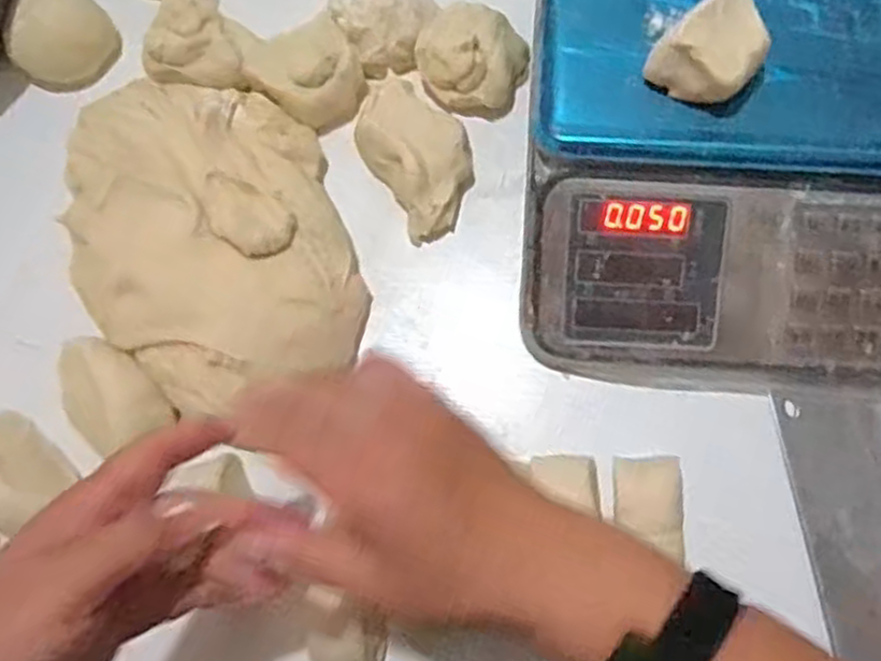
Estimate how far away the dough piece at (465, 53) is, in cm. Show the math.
Edge pixels: (473, 3), (473, 117)
Real size ≈ 8.2 cm
Apparent size = 117 - 3 = 114 px
Focal length ≈ 790 px
Distance from the camera = focal length * real size / apparent size = 790 * 8.2 / 114 = 56.8 cm
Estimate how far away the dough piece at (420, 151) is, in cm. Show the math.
Edge pixels: (374, 83), (457, 220)
Real size ≈ 11.1 cm
Apparent size = sqrt((457 - 374)^2 + (220 - 83)^2) = 160 px
Distance from the camera = focal length * real size / apparent size = 790 * 11.1 / 160 = 54.8 cm
